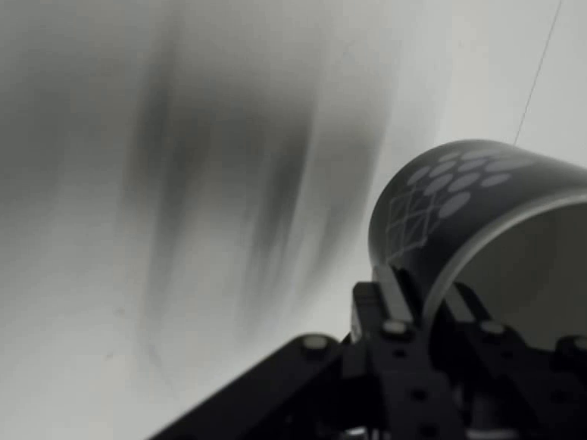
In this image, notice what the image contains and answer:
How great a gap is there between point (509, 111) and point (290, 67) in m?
0.20

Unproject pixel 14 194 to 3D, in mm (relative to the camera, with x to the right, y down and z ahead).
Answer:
(-77, -7, 156)

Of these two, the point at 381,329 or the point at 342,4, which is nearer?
the point at 381,329

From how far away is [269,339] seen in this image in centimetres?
25.2

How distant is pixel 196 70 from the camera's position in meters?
0.18

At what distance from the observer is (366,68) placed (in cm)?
24.4

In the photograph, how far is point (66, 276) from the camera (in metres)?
0.17

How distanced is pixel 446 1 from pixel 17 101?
20.3cm

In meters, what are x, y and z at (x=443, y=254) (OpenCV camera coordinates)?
(0.040, 0.009, 0.145)

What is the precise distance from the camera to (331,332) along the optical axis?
286 mm

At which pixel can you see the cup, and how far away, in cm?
(481,188), 15.8 cm

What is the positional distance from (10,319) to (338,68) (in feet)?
0.50

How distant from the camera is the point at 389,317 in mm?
139

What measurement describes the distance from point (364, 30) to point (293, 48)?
4.1 cm

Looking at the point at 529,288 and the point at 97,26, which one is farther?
the point at 529,288

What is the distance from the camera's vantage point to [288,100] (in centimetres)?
21.7

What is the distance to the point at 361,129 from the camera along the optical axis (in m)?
0.25

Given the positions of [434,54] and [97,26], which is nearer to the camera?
[97,26]
